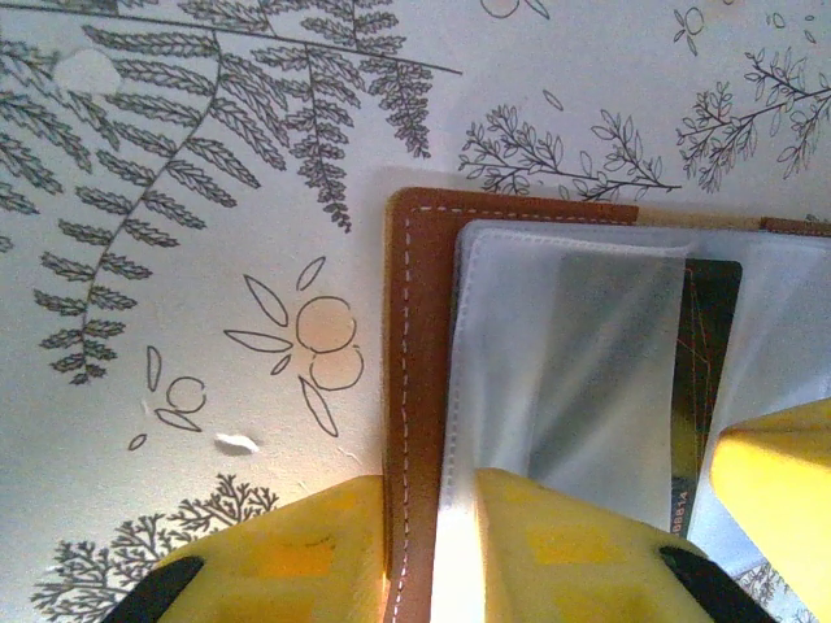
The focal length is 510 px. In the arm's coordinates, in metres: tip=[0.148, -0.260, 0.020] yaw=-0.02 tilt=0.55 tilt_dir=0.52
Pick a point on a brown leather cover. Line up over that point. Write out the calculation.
Brown leather cover: at (416, 323)
Spot straight below the gripper: (417, 485)
Error right in the picture ≈ 0.000 m
Error up in the picture ≈ 0.032 m
Picture right, in the arm's axes = (cos(yaw), sin(yaw)) = (cos(-0.02), sin(-0.02)) = (1.000, -0.020)
Picture up, in the arm's axes = (-sin(yaw), cos(yaw)) = (0.020, 1.000)
Move = error right * picture right + error up * picture up = 0.000 * (1.000, -0.020) + 0.032 * (0.020, 1.000) = (0.001, 0.032) m
Target = tip + move = (0.148, -0.260) + (0.001, 0.032) = (0.149, -0.228) m
Length of the move = sqrt(0.001^2 + 0.032^2) = 0.032 m
Already lined up (within 0.02 m)? 0.032 >= 0.02, so no
